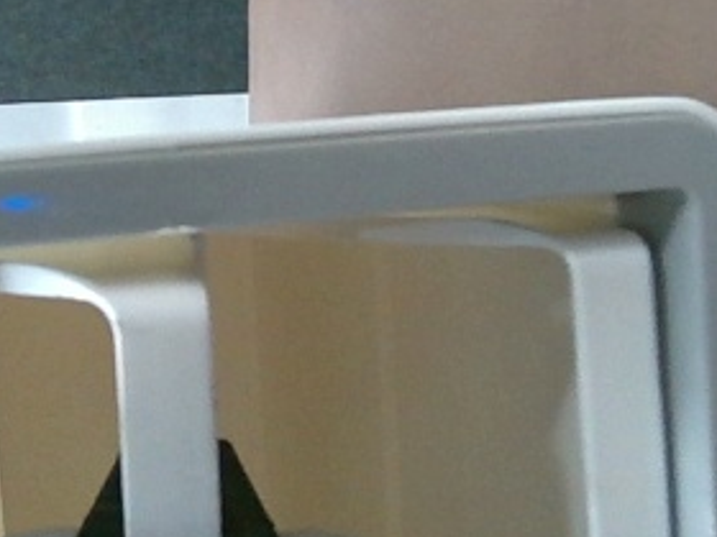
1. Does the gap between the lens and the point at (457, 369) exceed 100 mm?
yep
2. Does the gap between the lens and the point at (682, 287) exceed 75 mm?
yep
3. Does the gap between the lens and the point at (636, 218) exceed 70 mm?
yep
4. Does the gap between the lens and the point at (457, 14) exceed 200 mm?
yep
